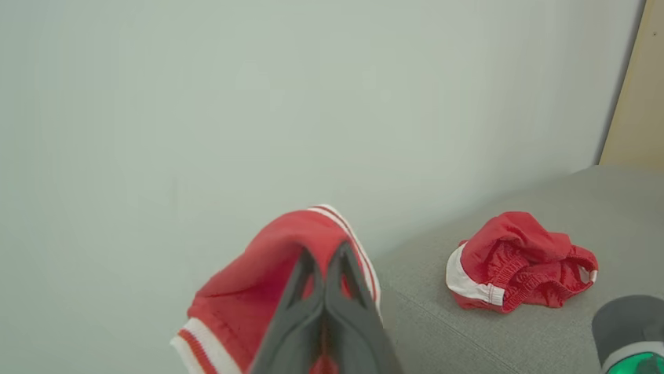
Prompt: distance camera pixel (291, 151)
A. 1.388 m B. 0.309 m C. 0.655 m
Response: C. 0.655 m

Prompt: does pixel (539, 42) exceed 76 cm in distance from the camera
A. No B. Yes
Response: B. Yes

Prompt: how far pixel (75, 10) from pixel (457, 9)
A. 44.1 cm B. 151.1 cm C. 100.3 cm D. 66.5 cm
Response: D. 66.5 cm

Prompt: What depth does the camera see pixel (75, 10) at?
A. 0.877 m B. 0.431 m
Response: B. 0.431 m

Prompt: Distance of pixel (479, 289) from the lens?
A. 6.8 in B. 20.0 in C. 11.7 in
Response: B. 20.0 in

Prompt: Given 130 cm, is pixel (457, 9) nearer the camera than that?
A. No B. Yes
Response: B. Yes

